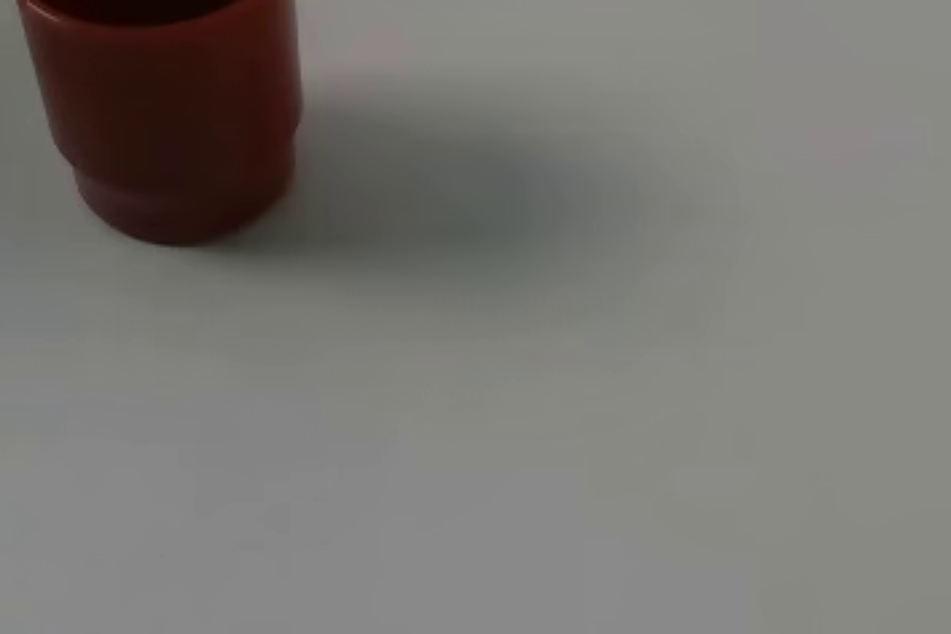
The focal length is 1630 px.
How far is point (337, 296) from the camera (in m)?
0.45
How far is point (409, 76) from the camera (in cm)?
50.5
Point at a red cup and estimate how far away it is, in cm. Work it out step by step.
Location: (157, 52)
Edges: (30, 54), (295, 48)
Apparent span = sqrt((295 - 30)^2 + (54 - 48)^2) = 265 px
Physical span ≈ 6.8 cm
Distance from the camera = focal length * physical span / apparent span = 1630 * 6.8 / 265 = 41.8 cm
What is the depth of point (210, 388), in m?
0.43
